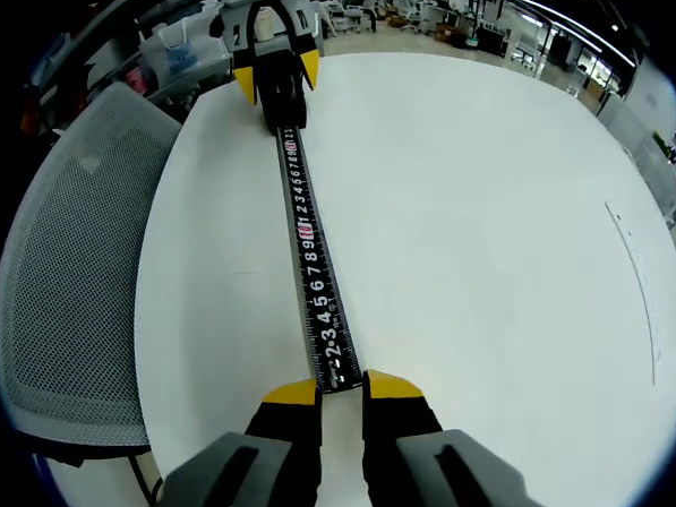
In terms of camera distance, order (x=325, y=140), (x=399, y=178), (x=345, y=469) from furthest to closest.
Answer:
(x=325, y=140) → (x=399, y=178) → (x=345, y=469)

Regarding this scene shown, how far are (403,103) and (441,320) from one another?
0.26 m

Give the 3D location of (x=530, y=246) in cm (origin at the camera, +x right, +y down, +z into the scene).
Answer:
(16.3, -0.8, 15.5)

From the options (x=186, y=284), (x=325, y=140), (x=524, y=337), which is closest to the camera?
(x=524, y=337)

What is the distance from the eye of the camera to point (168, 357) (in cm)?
13.7

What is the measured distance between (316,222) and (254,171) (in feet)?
0.32

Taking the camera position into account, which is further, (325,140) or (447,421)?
(325,140)

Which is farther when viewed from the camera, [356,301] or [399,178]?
[399,178]

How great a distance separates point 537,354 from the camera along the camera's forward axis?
0.385 feet

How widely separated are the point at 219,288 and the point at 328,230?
9.2 centimetres

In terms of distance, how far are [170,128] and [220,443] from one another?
0.42m

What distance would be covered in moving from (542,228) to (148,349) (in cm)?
36.3

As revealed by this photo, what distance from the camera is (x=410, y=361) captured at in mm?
129

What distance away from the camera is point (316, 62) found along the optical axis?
0.20 m

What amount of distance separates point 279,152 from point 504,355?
25.4cm

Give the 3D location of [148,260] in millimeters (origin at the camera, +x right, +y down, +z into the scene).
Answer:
(-182, 5, 177)

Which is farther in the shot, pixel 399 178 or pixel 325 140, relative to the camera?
pixel 325 140

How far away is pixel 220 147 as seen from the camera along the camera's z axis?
0.776 ft

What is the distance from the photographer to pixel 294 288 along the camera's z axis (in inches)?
6.12

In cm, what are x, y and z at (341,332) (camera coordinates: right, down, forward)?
(0.2, 4.4, 12.9)

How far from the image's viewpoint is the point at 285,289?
0.16 m

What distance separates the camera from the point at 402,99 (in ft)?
0.84

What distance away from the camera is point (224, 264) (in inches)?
6.61
